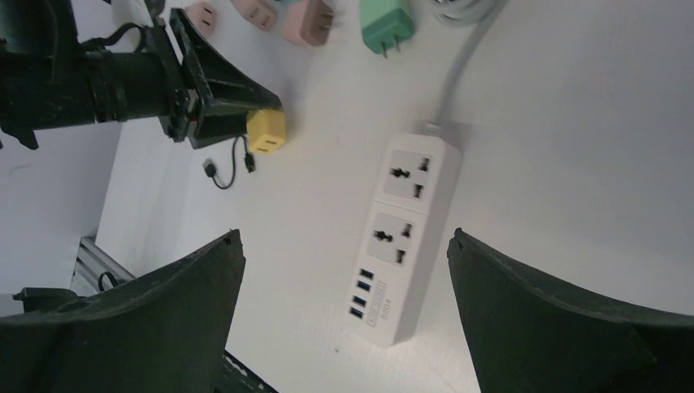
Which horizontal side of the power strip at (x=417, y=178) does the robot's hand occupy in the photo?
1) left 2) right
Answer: 1
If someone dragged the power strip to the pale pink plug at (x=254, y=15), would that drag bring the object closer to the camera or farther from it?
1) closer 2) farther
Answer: 2
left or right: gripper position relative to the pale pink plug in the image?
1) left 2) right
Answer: 2
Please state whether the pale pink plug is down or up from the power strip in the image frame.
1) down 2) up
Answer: 2
